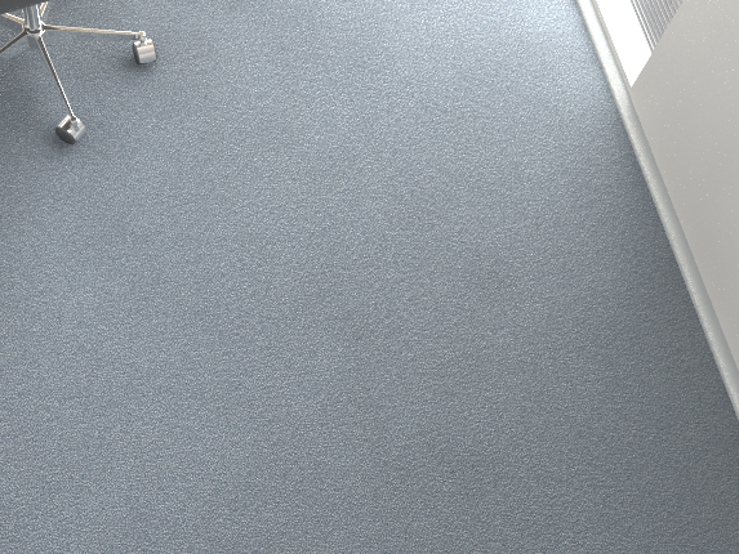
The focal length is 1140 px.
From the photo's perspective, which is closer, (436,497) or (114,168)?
(436,497)

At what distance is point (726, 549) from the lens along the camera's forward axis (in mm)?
2555

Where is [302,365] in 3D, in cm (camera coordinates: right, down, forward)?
(-15, 20, 259)

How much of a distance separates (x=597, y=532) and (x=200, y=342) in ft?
3.21

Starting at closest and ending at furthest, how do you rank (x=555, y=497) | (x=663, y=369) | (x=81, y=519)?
(x=81, y=519) < (x=555, y=497) < (x=663, y=369)

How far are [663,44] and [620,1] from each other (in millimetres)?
371

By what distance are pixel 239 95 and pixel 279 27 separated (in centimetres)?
25

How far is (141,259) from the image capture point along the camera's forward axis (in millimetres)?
2650

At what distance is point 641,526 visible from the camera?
2.55 meters

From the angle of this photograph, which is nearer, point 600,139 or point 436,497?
point 436,497

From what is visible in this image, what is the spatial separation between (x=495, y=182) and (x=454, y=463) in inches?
29.6

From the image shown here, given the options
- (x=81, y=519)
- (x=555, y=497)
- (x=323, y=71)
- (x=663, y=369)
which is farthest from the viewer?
(x=323, y=71)

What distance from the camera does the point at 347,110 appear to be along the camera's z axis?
292 cm

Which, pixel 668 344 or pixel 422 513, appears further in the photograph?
pixel 668 344

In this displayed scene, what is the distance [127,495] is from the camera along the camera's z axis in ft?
7.89

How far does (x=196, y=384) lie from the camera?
8.32ft

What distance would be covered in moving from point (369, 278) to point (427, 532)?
615 mm

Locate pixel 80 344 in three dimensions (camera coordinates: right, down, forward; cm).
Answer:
(-64, 15, 253)

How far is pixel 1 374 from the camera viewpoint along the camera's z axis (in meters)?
2.48

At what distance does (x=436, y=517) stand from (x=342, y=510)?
206 mm

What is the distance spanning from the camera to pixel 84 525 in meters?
2.36

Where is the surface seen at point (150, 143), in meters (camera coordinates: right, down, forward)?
(-0.54, -0.33, 2.79)

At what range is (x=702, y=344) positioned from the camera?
2.78 m
